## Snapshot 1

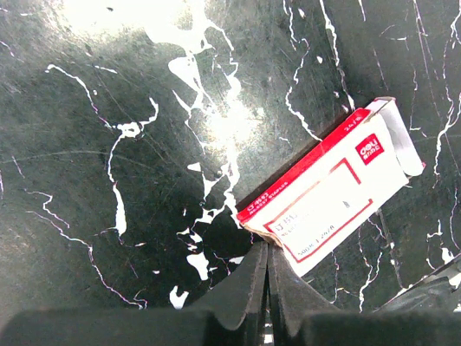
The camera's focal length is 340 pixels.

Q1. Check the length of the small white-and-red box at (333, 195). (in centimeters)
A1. 7.0 centimetres

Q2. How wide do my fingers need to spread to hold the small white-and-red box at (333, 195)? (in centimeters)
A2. 3.8 centimetres

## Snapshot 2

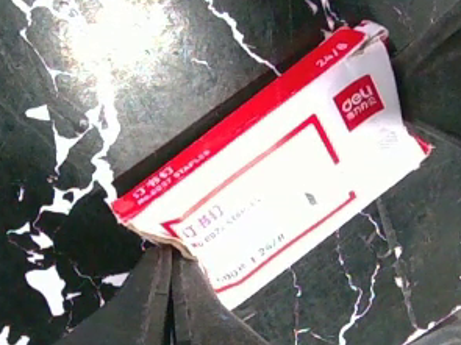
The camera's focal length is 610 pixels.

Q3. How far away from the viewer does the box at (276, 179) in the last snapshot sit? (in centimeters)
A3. 13.7 centimetres

